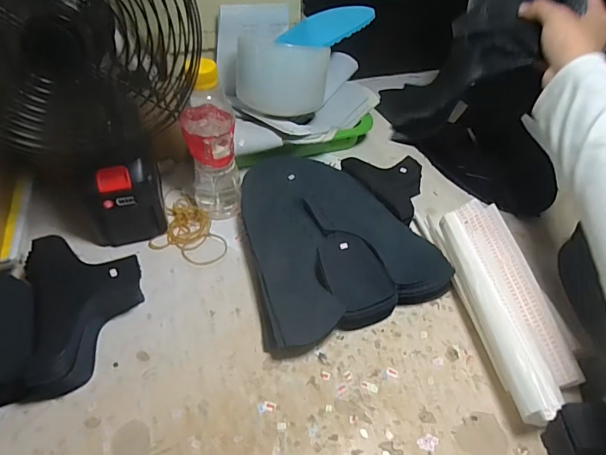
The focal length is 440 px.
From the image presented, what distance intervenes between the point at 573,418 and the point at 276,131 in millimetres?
424

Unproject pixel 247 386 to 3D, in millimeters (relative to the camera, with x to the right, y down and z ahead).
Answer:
(-50, 143, 404)

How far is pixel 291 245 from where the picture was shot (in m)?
0.468

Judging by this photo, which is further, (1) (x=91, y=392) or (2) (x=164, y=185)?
(2) (x=164, y=185)

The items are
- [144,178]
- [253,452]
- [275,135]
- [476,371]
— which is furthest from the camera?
[275,135]

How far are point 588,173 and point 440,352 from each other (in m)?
0.206

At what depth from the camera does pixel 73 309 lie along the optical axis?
0.396 meters

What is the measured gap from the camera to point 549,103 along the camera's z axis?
1.267 ft

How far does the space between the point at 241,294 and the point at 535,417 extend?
0.956 ft

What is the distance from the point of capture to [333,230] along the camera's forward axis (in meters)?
0.480

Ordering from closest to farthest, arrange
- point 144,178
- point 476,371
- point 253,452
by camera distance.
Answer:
point 253,452, point 476,371, point 144,178

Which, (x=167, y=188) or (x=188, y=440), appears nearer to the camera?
(x=188, y=440)

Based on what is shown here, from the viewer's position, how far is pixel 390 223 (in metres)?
0.489

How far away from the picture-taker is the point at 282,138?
1.841 ft

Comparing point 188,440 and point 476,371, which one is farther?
point 476,371

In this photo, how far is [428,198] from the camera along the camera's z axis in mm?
571

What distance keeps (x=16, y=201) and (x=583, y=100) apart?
58.3cm

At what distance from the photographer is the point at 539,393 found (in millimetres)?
346

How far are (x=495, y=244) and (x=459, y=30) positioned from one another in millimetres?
242

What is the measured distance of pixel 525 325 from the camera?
42.0 cm

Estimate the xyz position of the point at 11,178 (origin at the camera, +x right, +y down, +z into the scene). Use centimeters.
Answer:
(-35.4, -6.0, 54.8)

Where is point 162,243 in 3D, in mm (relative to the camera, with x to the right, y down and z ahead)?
(-161, 17, 515)

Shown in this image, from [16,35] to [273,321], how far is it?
0.301m
